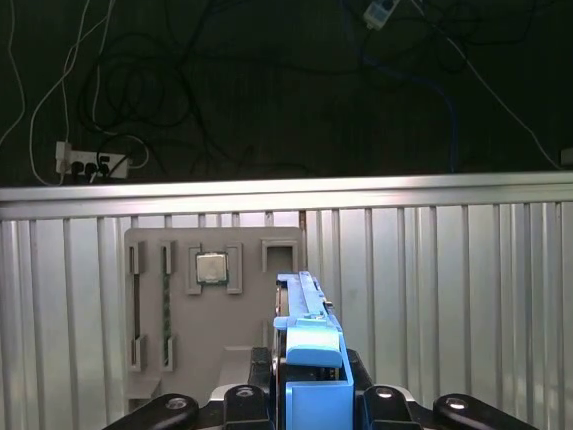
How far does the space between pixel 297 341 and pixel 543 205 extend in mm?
478

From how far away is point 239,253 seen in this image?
1.480 feet

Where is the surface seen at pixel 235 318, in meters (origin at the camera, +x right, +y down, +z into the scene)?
(-0.059, 0.120, 0.460)

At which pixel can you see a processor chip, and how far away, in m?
(213, 267), 0.448 m

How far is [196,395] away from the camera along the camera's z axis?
0.464m

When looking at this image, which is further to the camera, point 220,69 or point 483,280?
point 220,69

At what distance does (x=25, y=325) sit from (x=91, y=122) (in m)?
0.962

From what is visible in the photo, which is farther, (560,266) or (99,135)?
(99,135)

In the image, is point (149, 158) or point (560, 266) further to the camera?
point (149, 158)

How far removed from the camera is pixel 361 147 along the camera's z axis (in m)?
1.305

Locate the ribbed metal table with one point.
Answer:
(443, 297)

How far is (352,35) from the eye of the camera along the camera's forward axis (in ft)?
4.233

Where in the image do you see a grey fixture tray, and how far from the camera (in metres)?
(179, 307), 0.457 metres

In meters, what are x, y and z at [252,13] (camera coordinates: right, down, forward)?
(-0.110, -0.652, 1.269)

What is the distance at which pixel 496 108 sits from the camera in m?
1.327

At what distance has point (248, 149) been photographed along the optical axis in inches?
50.60

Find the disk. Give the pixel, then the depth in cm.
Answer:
[310, 344], 12.9 cm

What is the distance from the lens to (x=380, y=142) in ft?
4.296

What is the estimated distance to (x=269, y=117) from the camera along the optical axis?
4.220 feet

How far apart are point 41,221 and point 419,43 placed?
4.120 ft

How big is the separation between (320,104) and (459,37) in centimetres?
51.9
